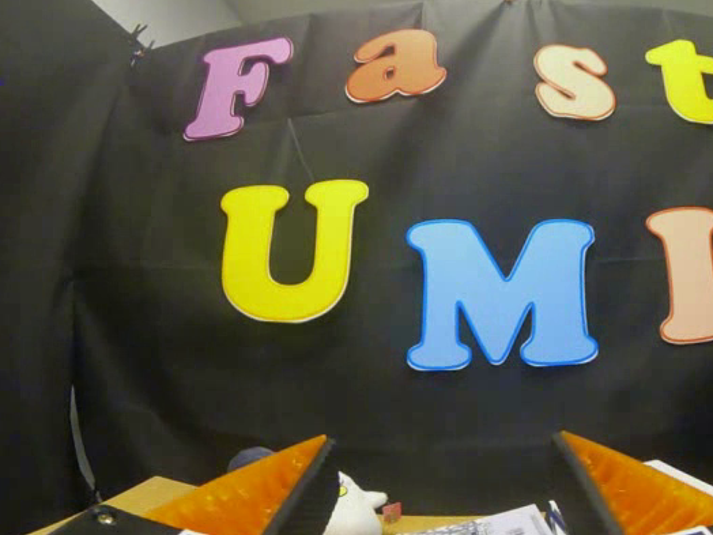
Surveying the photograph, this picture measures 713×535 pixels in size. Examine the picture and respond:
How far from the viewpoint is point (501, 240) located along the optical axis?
2.596ft

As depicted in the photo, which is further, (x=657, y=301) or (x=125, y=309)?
(x=125, y=309)

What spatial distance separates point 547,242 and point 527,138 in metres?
0.253

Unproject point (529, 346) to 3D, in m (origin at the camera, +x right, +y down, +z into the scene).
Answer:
(0.306, 0.165, 0.745)

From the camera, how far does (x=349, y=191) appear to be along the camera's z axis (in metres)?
0.883

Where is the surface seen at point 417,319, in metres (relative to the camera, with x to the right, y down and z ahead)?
(0.109, 0.109, 0.807)

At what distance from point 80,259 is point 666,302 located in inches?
52.55

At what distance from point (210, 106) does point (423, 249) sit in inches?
27.02

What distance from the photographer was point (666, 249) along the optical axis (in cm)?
70.7

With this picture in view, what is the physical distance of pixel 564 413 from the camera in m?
0.709

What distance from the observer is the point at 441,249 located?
813 mm

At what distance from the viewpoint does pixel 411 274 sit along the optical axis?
0.824 metres

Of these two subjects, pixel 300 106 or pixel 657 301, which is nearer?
pixel 657 301

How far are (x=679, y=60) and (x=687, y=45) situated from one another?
0.271 ft

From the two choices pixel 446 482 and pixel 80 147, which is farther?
pixel 80 147

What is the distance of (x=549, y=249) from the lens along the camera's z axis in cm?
76.5

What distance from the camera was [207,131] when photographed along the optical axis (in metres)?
1.005

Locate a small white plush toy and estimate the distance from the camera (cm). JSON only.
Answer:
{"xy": [353, 523], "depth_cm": 57.3}
